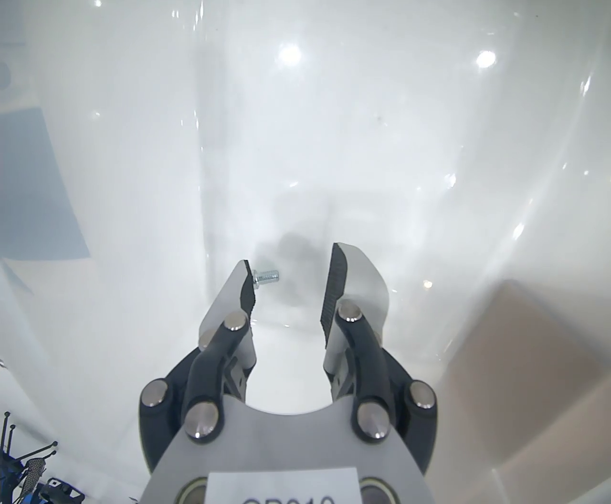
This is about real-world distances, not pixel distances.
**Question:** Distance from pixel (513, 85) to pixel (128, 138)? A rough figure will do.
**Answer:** Approx. 192 mm.

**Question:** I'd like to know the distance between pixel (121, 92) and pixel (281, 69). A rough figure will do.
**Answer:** Approx. 84 mm.

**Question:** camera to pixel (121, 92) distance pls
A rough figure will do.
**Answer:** Approx. 113 mm.

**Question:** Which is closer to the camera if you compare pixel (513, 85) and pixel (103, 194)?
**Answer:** Pixel (513, 85).

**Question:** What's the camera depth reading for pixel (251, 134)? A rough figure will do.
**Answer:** Approx. 116 mm.

